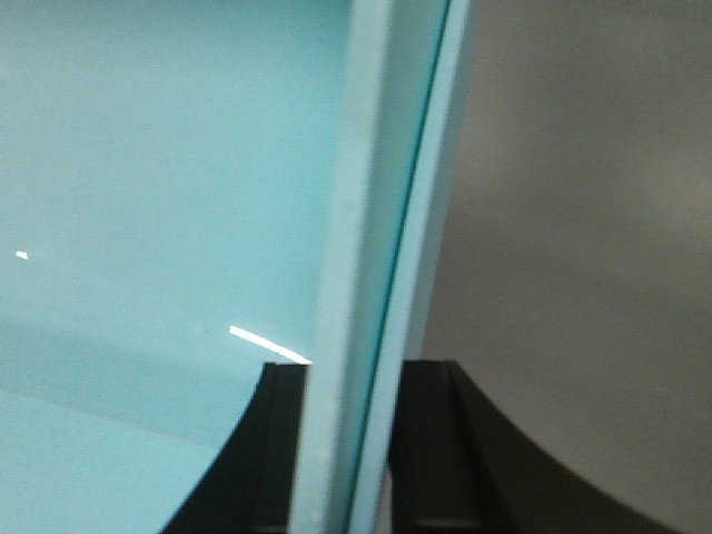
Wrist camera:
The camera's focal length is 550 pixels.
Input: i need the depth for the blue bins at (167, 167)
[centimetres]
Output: 19.6
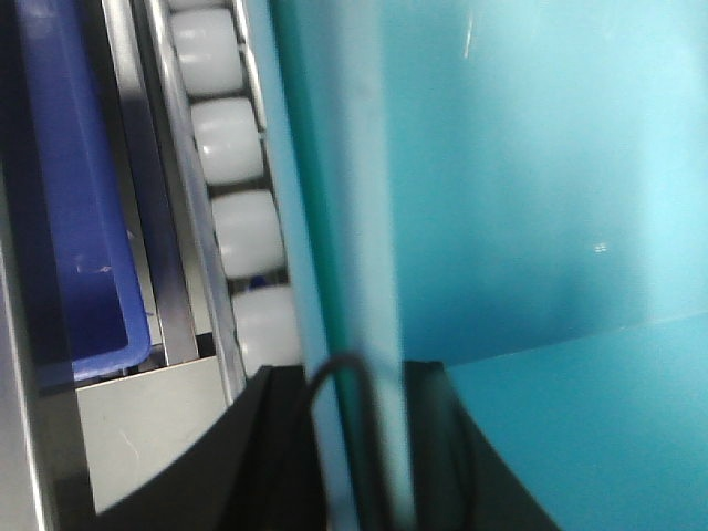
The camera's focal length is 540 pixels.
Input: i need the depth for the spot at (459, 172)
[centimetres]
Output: 22.2
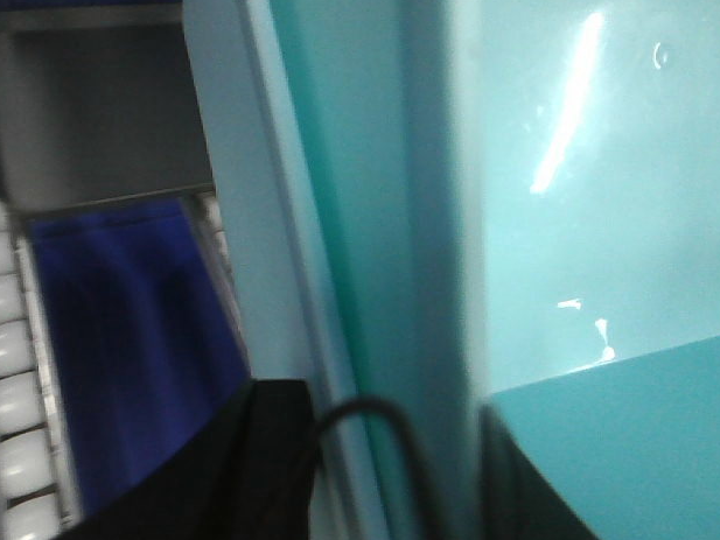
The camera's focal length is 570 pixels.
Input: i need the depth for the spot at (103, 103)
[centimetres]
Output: 48.7
